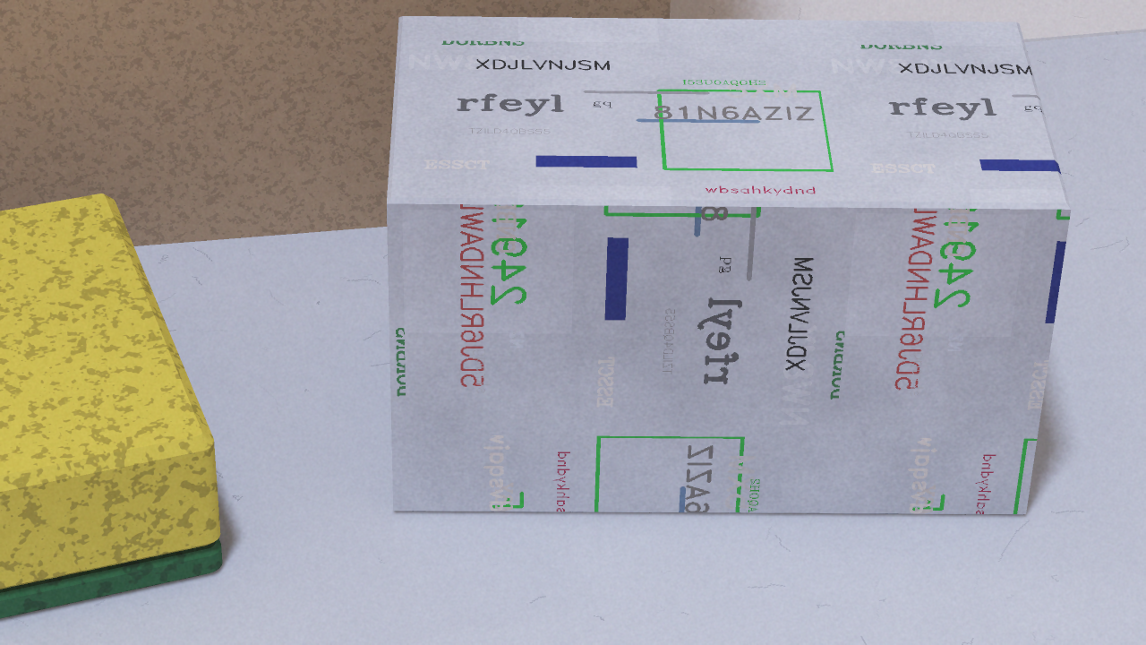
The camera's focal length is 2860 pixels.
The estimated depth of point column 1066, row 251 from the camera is 62.0 cm.
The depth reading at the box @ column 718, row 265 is 51.1 cm.
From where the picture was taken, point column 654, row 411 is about 53.0 cm away.
